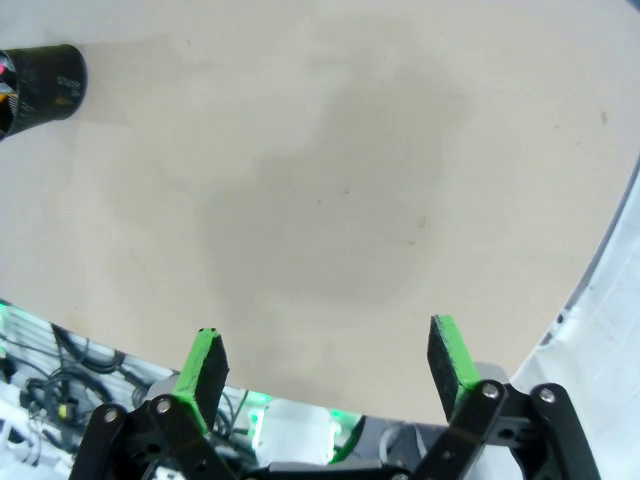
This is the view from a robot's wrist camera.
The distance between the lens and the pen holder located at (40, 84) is 0.214 meters.
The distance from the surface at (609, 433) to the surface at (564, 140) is 1.239 meters.
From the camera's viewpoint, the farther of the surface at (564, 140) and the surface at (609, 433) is the surface at (609, 433).
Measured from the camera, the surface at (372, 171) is 0.311 meters away.
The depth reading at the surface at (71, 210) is 0.334 meters.
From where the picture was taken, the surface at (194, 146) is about 0.304 meters away.
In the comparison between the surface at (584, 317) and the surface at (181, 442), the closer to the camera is the surface at (181, 442).
